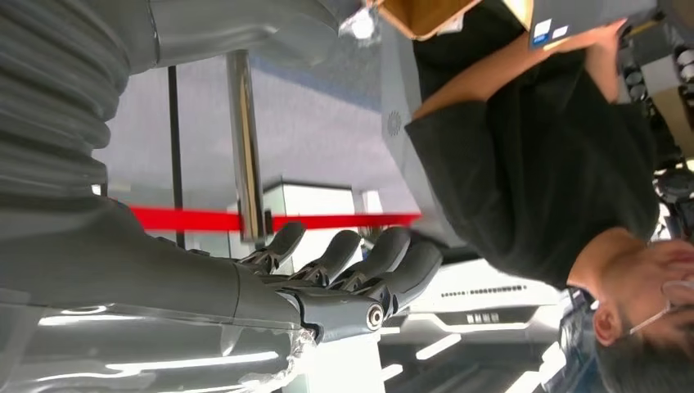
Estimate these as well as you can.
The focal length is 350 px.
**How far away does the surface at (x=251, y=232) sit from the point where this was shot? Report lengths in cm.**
79.6

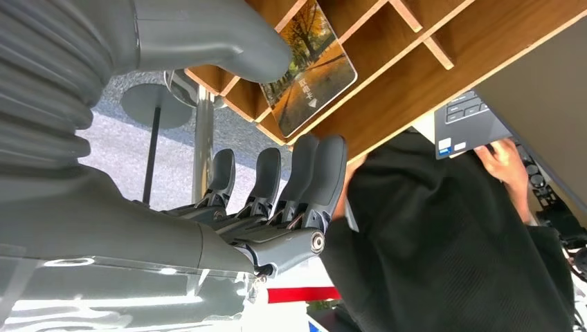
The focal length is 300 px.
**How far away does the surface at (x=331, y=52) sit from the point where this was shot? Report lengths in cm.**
14.0

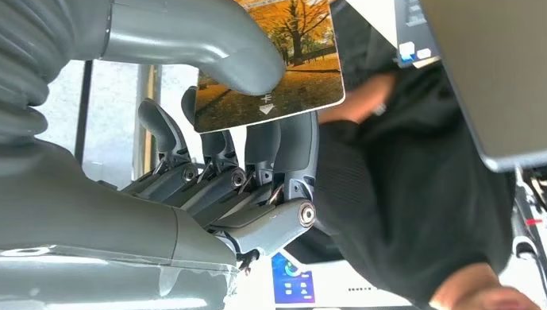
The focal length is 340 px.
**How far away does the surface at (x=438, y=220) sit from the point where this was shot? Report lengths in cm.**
52.8

